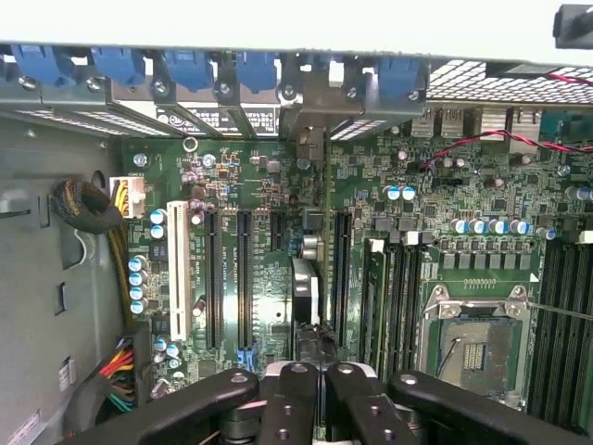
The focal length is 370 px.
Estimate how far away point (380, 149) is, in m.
0.229
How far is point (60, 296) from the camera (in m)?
0.173
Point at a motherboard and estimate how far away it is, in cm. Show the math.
Pixel: (424, 259)
Edges: (130, 253), (543, 275)
Span in pixels = sqrt((543 - 130)**2 + (275 - 253)**2) = 414 px
True span ~ 27.4 cm
Distance = focal length * true span / span in pixels = 370 * 27.4 / 414 = 24.5 cm
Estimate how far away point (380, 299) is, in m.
0.228
